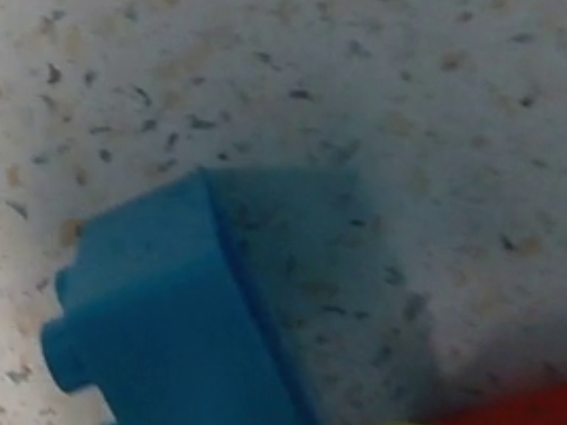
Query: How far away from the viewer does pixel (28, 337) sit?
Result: 0.122 metres
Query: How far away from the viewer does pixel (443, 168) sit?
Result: 0.124 metres
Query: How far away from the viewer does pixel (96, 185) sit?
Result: 0.116 metres
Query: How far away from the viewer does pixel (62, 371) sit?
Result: 0.094 metres
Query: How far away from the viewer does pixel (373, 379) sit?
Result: 0.133 metres
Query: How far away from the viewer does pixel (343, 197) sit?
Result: 0.123 metres
